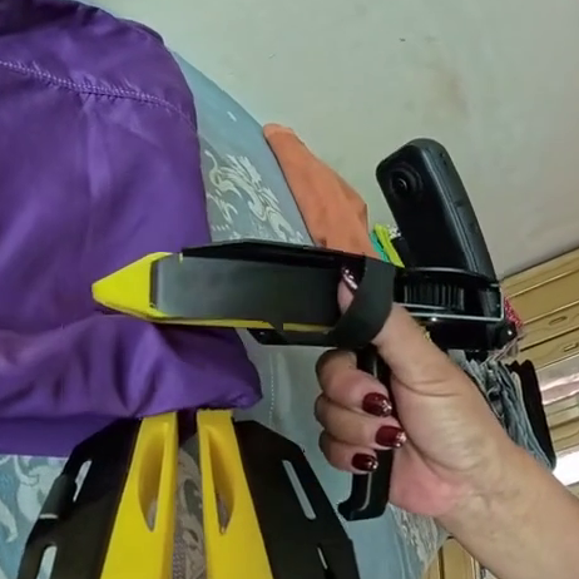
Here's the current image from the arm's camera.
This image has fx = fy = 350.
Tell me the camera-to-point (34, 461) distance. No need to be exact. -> 12cm
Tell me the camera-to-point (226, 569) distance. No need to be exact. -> 6cm
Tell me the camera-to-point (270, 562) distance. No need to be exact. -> 6cm
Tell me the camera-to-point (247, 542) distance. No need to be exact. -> 6cm
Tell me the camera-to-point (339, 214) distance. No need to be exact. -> 78cm
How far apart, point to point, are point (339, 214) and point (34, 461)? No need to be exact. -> 74cm
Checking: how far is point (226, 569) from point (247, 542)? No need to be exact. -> 1cm
